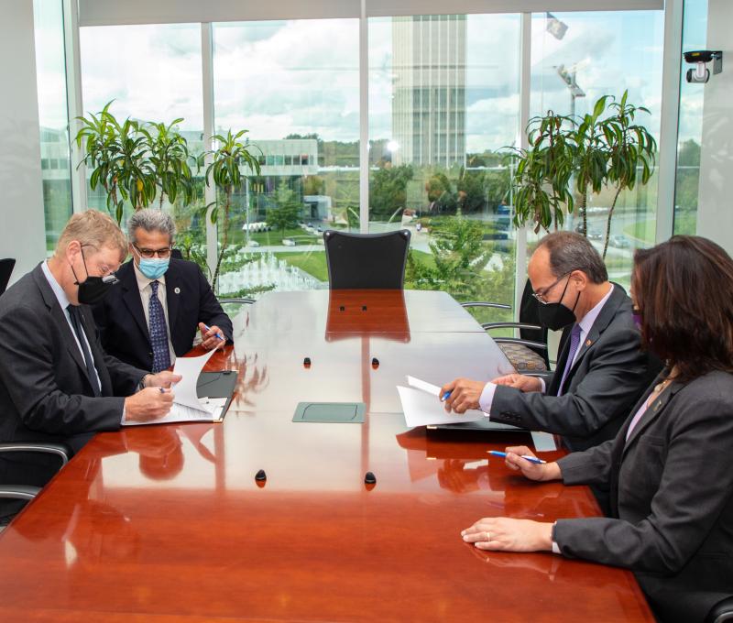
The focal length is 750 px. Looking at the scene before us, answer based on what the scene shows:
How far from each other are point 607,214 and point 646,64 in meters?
1.47

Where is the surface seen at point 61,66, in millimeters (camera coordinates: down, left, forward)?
(-2430, 3021, 7402)

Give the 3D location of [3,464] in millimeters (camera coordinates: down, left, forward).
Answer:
(502, 1195, 2455)

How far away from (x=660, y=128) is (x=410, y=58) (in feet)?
8.22

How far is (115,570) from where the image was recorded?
4.80 feet

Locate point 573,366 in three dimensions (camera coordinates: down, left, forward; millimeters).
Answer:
(197, -747, 2699)

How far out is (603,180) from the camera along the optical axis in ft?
23.7

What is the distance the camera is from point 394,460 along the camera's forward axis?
6.84 ft

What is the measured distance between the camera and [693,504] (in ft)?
5.18

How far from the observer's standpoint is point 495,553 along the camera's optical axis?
61.2 inches

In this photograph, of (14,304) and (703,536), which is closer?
(703,536)

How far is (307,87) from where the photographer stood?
7520 mm

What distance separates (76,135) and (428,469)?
6628 millimetres

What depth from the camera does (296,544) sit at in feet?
5.17

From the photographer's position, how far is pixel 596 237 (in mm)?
7391

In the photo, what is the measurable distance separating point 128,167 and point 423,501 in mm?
5873

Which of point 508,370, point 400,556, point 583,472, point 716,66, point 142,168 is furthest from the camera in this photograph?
point 142,168

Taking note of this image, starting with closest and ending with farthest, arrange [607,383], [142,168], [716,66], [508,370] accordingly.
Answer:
[607,383] < [508,370] < [716,66] < [142,168]

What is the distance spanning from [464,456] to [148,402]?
1018 mm

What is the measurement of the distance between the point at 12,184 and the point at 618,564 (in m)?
6.37

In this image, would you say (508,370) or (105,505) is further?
(508,370)

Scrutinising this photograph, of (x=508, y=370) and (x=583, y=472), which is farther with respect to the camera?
(x=508, y=370)

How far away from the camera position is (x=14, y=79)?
6.46 m
